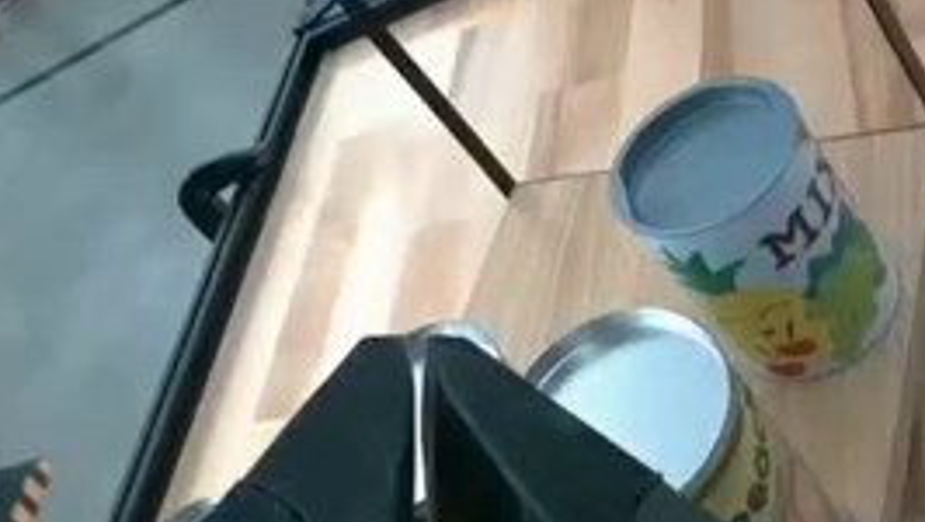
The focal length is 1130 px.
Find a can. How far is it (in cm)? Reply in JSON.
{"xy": [732, 196], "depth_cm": 35.5}
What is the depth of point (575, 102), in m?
0.650
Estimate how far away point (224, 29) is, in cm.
352.3
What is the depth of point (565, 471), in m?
0.076
